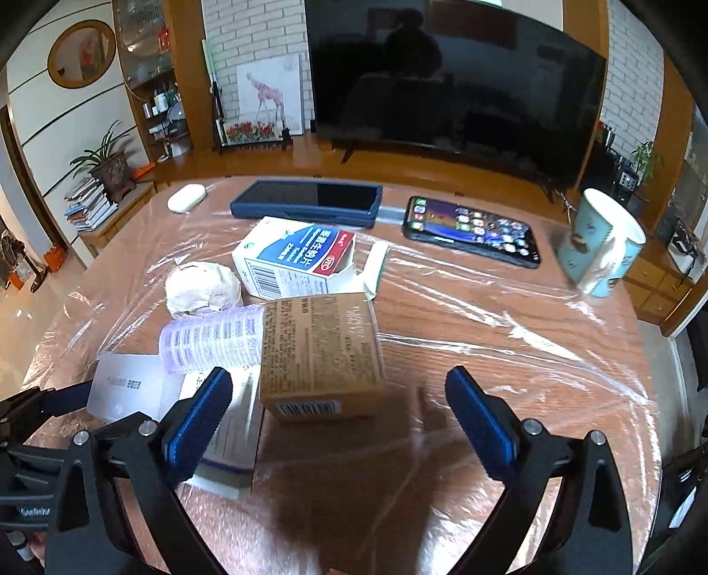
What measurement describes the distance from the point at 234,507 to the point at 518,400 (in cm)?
18.6

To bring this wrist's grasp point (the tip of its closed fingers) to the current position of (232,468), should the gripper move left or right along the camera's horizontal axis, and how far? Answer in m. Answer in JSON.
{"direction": "left", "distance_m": 0.057}

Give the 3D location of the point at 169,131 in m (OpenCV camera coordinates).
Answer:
(-1.073, -1.040, 1.211)

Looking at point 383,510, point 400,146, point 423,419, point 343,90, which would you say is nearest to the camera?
point 383,510

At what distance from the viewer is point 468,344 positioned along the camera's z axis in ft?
0.56

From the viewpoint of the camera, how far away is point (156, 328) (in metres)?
0.19

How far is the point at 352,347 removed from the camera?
12.4cm

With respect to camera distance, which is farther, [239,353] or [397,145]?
[397,145]

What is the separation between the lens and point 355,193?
262mm

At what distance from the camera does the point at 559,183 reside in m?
0.84

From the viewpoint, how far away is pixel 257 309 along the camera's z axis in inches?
5.88

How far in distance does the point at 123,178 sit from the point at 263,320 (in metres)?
1.69

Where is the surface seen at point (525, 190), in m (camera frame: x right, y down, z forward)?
(0.779, -0.452, 0.885)

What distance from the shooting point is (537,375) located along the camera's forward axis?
0.15m

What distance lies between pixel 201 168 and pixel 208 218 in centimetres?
119.8

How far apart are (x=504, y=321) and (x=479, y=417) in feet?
0.42

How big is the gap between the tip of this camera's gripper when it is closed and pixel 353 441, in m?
0.04

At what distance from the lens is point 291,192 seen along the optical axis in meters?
0.27

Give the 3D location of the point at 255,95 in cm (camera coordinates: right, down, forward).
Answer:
(-48.5, -115.1, 117.5)

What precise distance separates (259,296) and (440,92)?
1.04 meters

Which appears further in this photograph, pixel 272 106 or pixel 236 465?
pixel 272 106

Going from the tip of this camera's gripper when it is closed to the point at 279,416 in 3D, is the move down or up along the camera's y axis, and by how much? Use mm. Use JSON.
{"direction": "down", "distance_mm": 25}

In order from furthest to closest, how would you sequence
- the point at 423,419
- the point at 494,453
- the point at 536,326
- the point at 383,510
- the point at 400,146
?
the point at 400,146 → the point at 536,326 → the point at 423,419 → the point at 383,510 → the point at 494,453

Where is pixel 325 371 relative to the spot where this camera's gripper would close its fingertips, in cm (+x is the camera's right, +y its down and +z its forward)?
(-0.8, -0.4, -1.2)

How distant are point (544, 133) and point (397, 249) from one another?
110.3cm

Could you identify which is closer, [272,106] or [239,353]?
[239,353]

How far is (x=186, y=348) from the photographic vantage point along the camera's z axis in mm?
137
